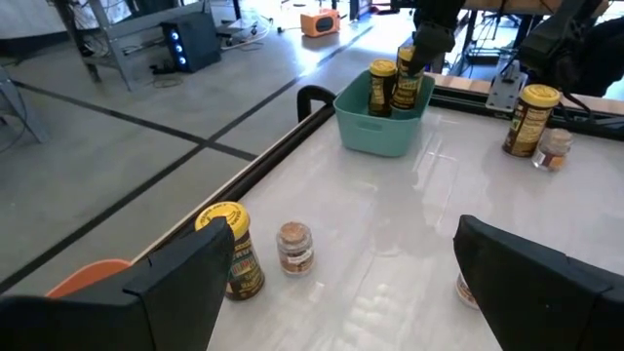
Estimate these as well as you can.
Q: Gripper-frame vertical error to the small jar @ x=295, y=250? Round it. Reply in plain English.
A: The up/down move of the end effector in its own frame that lines it up with the small jar @ x=295, y=250 is 14 centimetres down.
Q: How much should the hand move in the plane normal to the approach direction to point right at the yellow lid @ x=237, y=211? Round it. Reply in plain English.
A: The in-plane displacement from the gripper axis to the yellow lid @ x=237, y=211 amounts to 9 centimetres left and 8 centimetres down.
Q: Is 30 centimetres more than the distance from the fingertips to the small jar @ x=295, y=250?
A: yes
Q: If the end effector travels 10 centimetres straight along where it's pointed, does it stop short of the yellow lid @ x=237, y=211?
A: yes
